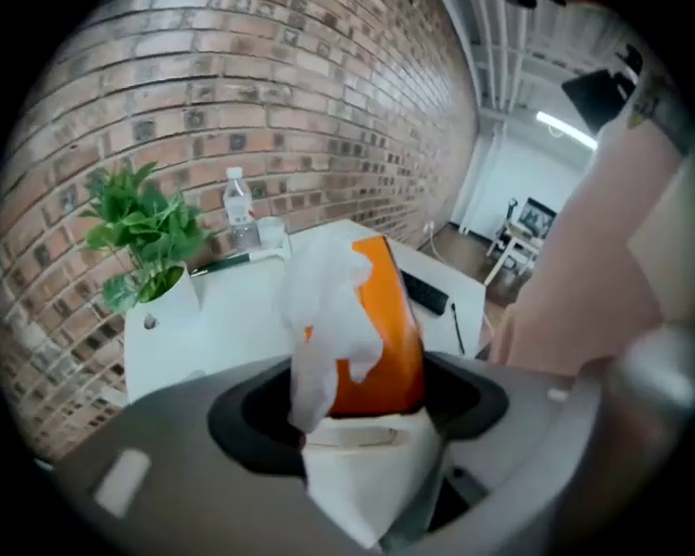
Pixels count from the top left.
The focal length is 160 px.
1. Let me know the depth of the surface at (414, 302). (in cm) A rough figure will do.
34 cm from the camera.
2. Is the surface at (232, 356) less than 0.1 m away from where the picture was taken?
No.
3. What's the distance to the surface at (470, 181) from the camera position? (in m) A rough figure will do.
Somewhere near 2.43 m.
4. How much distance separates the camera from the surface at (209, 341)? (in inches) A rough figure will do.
Close to 8 in.
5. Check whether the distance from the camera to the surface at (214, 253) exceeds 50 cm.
No.
